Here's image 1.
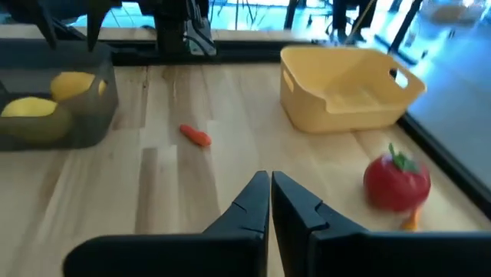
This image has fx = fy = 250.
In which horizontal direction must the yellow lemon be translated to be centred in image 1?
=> right
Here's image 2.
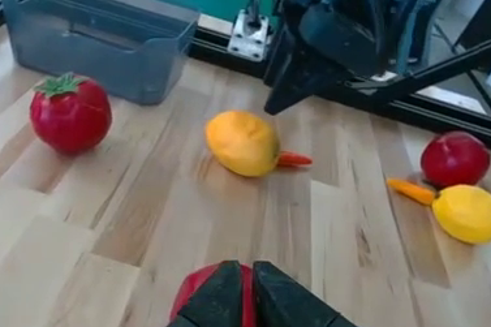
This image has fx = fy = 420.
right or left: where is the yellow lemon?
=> right
